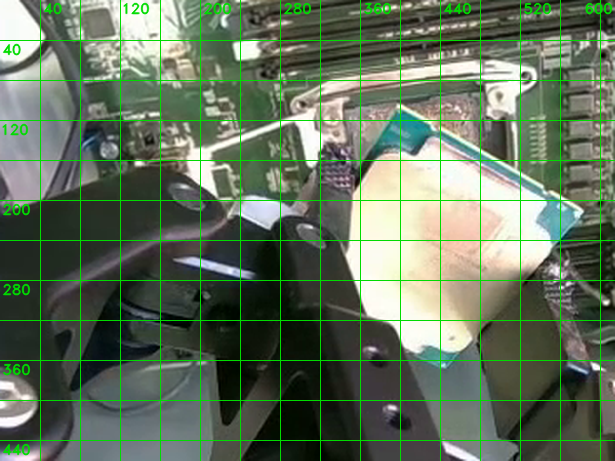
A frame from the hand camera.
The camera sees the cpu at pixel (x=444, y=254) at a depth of 14.4 centimetres.
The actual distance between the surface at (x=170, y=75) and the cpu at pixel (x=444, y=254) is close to 19.1 centimetres.
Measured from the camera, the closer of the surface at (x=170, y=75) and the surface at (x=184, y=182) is the surface at (x=184, y=182).
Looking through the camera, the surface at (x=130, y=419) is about 32.7 centimetres away.
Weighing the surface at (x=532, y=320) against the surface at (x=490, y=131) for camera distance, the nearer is the surface at (x=532, y=320).
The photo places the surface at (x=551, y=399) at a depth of 12.3 centimetres.
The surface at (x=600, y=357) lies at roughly 30.4 centimetres from the camera.
